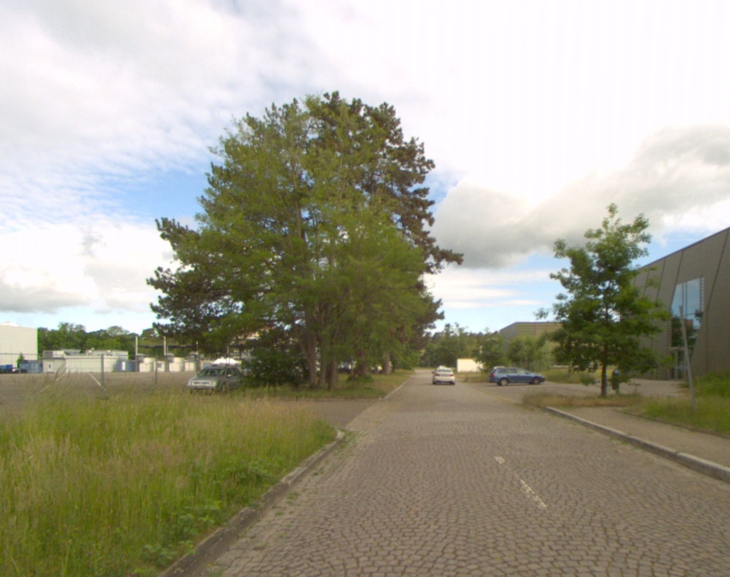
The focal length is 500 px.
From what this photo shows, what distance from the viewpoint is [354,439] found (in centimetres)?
1149

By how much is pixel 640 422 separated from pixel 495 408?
629 centimetres

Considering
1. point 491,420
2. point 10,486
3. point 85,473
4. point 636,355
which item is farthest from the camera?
point 636,355

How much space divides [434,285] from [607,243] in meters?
9.01

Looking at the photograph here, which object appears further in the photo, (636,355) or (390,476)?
(636,355)

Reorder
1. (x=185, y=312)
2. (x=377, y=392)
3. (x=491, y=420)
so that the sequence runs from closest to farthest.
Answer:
(x=491, y=420) → (x=377, y=392) → (x=185, y=312)

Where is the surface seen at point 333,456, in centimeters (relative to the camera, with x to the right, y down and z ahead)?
(-60, 327, 943)

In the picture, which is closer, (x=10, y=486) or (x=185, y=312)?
(x=10, y=486)

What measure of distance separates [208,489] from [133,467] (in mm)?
798

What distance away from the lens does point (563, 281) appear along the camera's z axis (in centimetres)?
2022

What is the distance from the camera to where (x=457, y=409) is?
1725 cm

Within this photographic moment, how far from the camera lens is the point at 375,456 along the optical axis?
8973 mm

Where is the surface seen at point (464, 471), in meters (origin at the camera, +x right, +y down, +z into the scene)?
(1.54, 2.80, 7.18)

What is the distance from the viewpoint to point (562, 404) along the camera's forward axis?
16510 mm

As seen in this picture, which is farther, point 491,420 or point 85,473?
point 491,420

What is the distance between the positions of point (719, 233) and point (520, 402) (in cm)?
2094

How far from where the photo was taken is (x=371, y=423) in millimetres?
14386

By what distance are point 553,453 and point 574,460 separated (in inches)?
26.5

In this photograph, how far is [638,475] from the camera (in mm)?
6981

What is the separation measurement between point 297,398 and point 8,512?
18.5 meters

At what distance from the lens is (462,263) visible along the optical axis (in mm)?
35927

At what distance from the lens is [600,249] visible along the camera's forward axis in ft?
60.6

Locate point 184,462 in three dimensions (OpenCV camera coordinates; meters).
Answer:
(-2.09, 2.05, 5.84)
